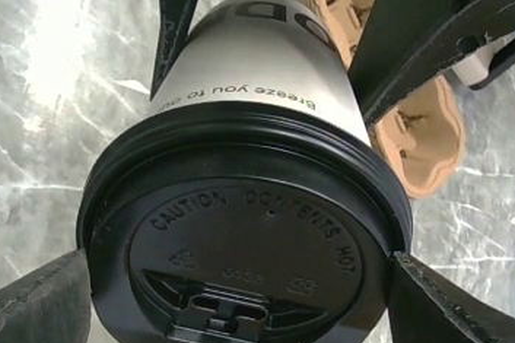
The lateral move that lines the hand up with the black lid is 0.1 centimeters right.
